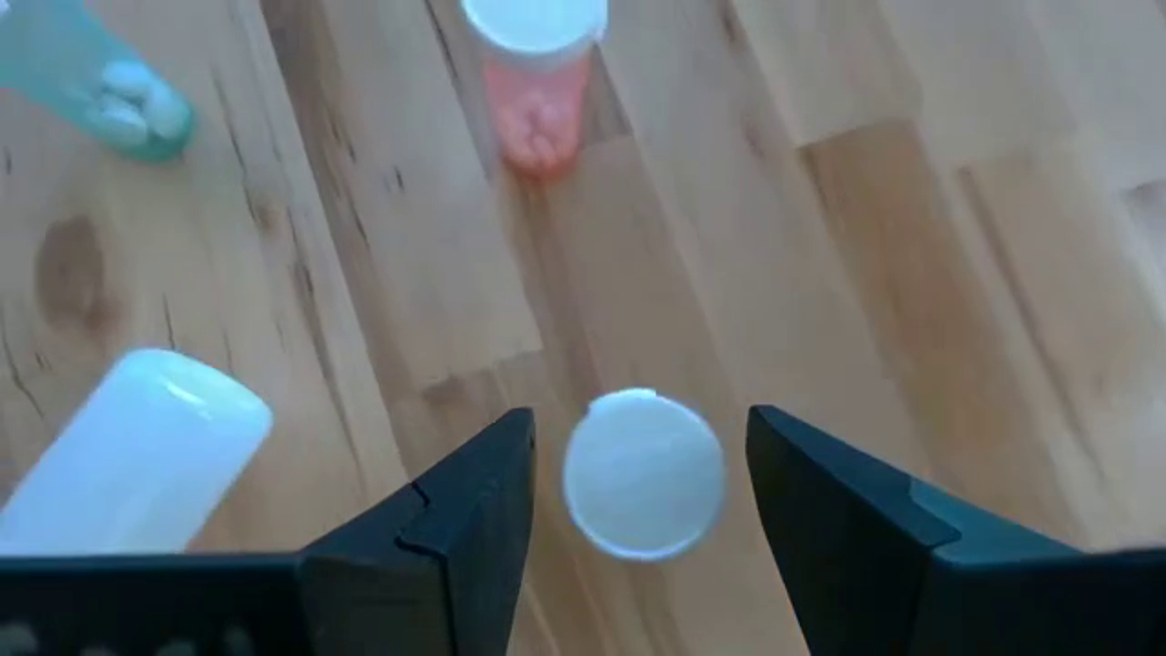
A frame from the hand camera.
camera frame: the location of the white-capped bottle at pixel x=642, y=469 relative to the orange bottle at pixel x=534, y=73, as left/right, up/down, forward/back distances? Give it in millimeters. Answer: 19 to the right; 71 down; 19 back
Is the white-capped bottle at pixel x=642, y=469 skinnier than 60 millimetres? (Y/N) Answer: Y
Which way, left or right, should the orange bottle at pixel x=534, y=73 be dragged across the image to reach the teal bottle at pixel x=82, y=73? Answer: left
